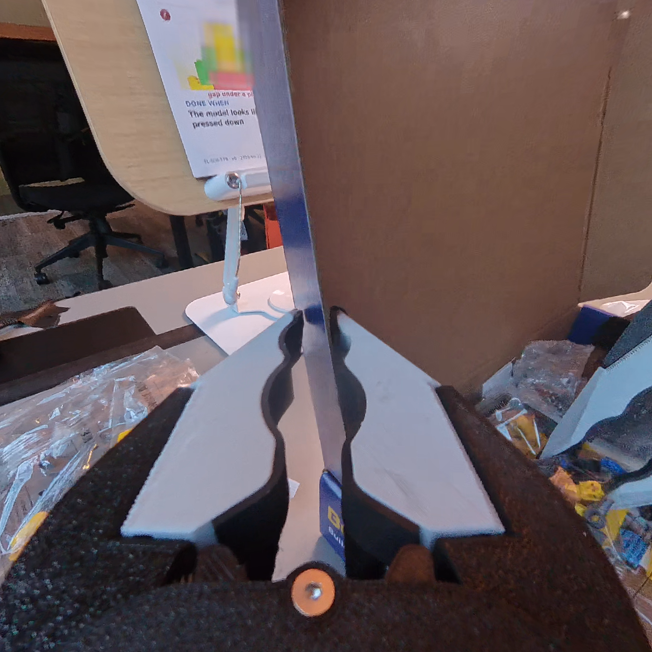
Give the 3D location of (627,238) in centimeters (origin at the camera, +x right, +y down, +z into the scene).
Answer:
(24.6, -6.8, 31.5)

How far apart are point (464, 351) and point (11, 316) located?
1.601 feet

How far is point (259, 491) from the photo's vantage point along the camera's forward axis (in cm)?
6.8

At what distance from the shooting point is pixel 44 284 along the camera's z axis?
2.048 m

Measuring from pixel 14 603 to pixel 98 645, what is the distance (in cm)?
1.8

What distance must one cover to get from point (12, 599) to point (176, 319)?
0.410m

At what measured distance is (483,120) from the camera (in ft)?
0.651

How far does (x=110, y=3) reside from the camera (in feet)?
0.854

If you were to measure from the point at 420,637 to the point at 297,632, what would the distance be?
0.016m

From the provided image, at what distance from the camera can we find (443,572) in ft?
0.192

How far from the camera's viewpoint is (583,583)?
5.4cm

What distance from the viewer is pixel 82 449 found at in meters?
0.245

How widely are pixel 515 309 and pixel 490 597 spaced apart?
25.2cm

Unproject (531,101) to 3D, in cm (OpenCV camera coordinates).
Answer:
(11.4, -12.2, 22.0)

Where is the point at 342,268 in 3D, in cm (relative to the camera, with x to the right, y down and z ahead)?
(0.7, -2.3, 16.5)

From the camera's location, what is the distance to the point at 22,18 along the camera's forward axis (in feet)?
8.852

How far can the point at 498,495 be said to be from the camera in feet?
0.222
